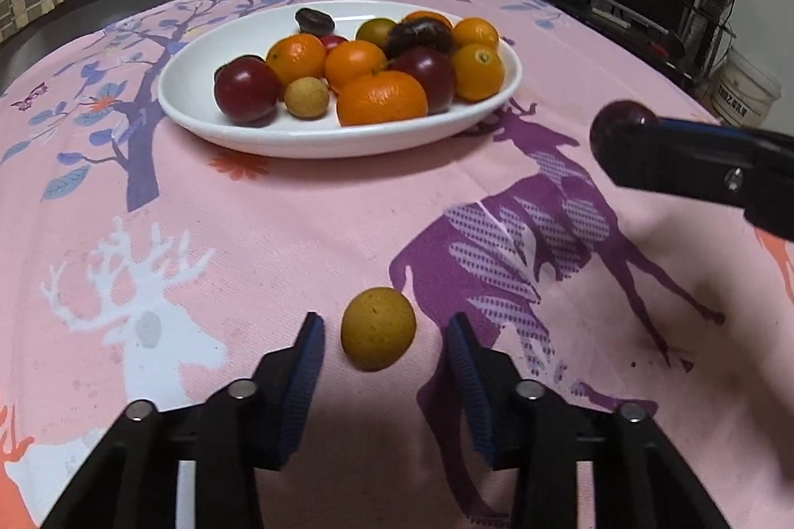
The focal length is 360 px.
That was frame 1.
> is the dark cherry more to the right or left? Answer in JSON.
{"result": "right"}
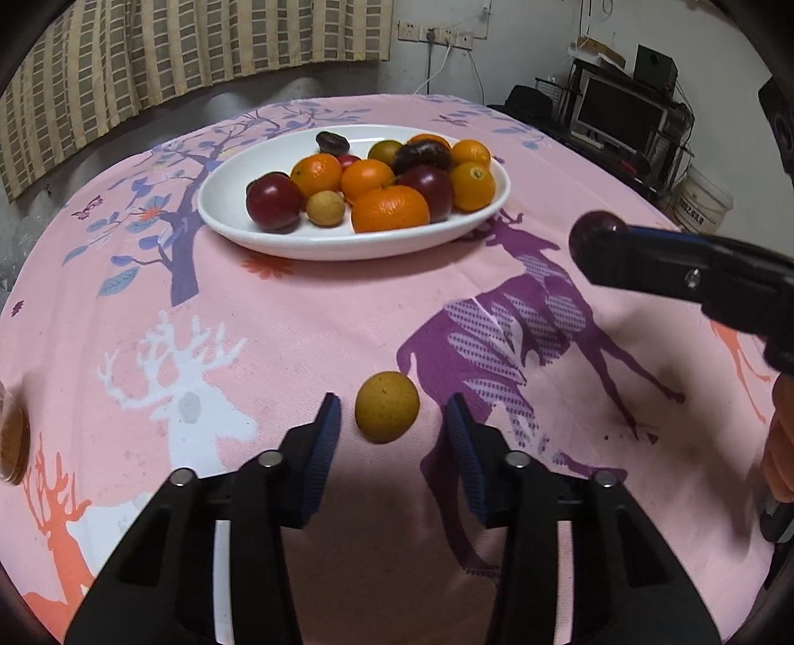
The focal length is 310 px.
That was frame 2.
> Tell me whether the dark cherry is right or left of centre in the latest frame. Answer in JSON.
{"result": "right"}
